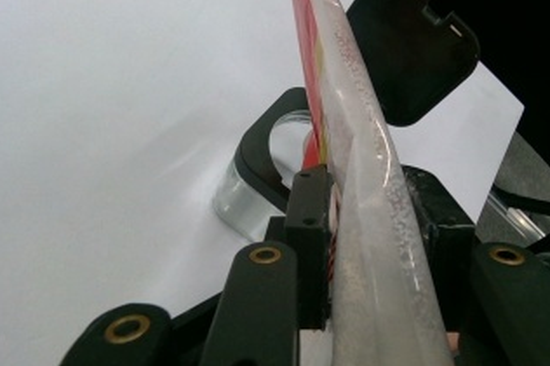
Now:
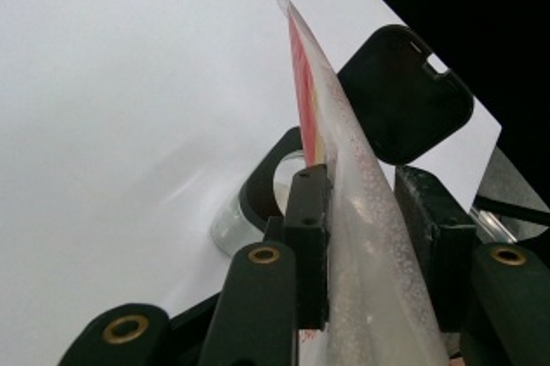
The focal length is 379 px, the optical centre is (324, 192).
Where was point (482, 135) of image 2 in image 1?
[502, 115]
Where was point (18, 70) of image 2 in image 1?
[22, 43]
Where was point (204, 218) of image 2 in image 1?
[206, 190]
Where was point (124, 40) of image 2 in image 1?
[128, 16]
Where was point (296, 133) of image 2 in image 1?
[295, 93]
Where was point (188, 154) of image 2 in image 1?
[191, 126]
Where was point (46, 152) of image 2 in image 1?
[47, 121]
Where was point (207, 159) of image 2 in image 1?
[210, 132]
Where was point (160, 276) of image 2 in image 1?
[160, 245]
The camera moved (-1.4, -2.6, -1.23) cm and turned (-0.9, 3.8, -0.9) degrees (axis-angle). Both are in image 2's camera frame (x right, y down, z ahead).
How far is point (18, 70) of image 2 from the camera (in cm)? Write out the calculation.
In image 1: (22, 43)
Lens distortion: small
Corrected for the turn = (22, 43) rotated by (0.9, -3.8, 0.9) degrees = (-21, 22)
Parallax in y = 22 − 70 = -48 px
Pixels from centre = 22 − 192 = -170 px
Depth = (focal length × move down − pixels from centre × move ahead) ÷ parallax = (379 × (-2.6) − (-170) × (-1.23)) ÷ (-48) = (-985.4 − 209.1) ÷ (-48) = -1194.5 ÷ (-48) = 24.9 cm
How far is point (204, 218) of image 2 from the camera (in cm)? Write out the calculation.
In image 1: (206, 190)
Lens distortion: small
Corrected for the turn = (206, 190) rotated by (0.9, -3.8, 0.9) degrees = (178, 182)
Parallax in y = 182 − 218 = -36 px
Pixels from centre = 182 − 192 = -10 px
Depth = (focal length × move down − pixels from centre × move ahead) ÷ parallax = (379 × (-2.6) − (-10) × (-1.23)) ÷ (-36) = (-985.4 − 12.3) ÷ (-36) = -997.7 ÷ (-36) = 27.7 cm
